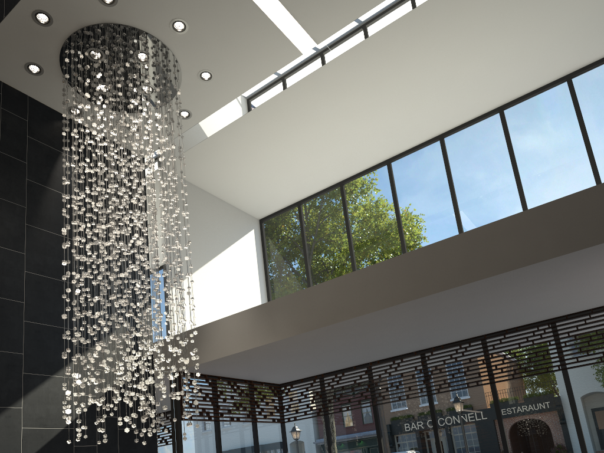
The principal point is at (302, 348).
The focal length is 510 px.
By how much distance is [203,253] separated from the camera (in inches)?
312

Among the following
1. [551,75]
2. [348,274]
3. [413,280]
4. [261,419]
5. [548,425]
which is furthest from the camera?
[261,419]

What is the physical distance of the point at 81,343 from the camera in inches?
228

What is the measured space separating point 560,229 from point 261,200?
5.56 meters

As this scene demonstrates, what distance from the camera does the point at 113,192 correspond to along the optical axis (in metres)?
5.12

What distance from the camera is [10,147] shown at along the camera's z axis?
564 cm

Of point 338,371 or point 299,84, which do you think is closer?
point 299,84

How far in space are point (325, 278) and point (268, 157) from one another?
82.2 inches

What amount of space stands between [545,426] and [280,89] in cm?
531

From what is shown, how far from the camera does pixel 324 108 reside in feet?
22.2

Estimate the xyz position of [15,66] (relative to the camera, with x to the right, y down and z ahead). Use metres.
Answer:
(-3.13, -3.08, 5.57)

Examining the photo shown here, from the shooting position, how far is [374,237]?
8.02 meters

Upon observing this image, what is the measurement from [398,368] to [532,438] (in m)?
2.02

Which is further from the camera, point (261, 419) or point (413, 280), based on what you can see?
point (261, 419)

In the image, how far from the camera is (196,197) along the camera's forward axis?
8.09 meters

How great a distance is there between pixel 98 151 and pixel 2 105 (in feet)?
4.53

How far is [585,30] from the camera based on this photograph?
599 centimetres

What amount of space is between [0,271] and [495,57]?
6.20 m

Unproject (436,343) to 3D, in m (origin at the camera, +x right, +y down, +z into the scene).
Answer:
(1.84, -0.07, 6.96)

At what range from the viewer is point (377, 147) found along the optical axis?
7.72m

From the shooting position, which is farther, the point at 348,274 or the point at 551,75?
the point at 551,75

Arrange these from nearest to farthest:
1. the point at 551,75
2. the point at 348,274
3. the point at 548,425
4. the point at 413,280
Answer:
1. the point at 413,280
2. the point at 348,274
3. the point at 548,425
4. the point at 551,75

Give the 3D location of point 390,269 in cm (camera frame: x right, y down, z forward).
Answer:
(90, -80, 517)
